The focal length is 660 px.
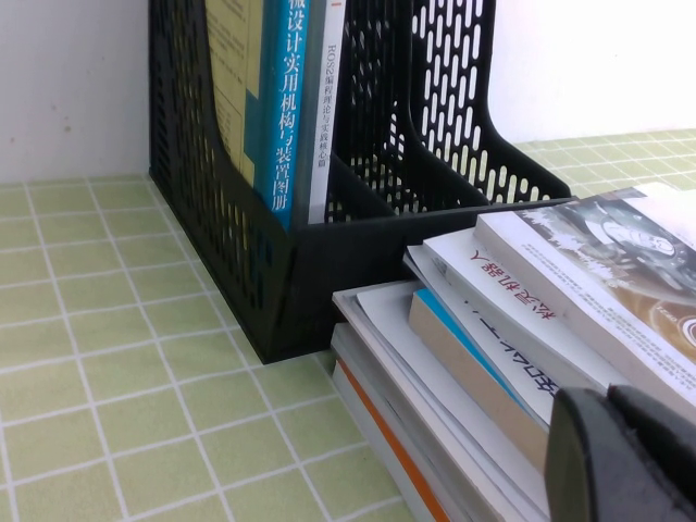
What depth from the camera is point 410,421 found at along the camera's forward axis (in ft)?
1.243

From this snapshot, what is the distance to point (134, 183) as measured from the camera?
0.604 meters

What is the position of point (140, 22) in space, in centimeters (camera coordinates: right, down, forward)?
(-16.7, -19.7, 53.5)

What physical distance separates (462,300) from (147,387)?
202 millimetres

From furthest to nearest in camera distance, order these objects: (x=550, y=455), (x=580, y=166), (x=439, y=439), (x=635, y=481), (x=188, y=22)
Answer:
1. (x=580, y=166)
2. (x=188, y=22)
3. (x=439, y=439)
4. (x=550, y=455)
5. (x=635, y=481)

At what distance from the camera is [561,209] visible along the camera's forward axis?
46.0 centimetres

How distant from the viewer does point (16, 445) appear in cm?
36.1

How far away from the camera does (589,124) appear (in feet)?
3.077

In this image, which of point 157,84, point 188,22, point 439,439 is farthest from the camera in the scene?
point 157,84

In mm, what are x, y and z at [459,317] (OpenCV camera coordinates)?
(65, 29, 389)

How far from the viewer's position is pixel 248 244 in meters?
0.447

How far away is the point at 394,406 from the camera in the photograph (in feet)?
1.281

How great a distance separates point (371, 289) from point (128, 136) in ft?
0.962

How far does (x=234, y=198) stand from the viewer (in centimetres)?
45.5

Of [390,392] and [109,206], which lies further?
[109,206]

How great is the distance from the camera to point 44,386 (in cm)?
39.7

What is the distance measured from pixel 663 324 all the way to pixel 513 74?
51.0 centimetres

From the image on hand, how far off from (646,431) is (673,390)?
0.829ft

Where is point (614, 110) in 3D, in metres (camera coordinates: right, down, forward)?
(0.377, -0.224, 0.947)

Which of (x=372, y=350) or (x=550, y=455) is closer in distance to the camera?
(x=550, y=455)

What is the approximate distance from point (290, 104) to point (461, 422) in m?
0.202

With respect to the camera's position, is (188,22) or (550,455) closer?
(550,455)

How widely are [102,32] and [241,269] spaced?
0.755ft
